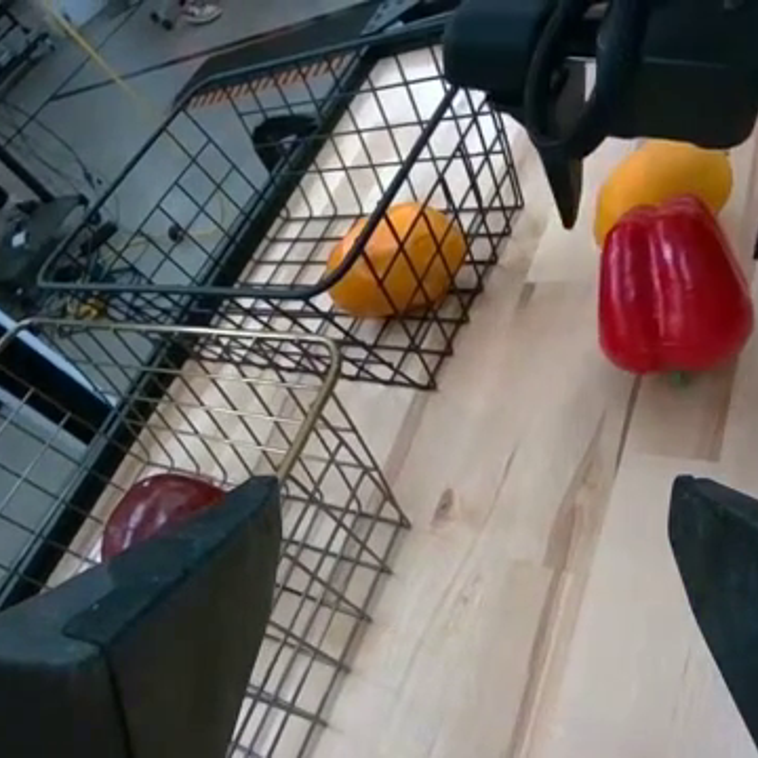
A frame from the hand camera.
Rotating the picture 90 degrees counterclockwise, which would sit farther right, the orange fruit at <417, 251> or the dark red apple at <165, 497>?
the dark red apple
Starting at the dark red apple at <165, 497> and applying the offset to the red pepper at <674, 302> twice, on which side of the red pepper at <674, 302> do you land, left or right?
right
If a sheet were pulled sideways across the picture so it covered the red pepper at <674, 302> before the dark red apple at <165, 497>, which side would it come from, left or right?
right
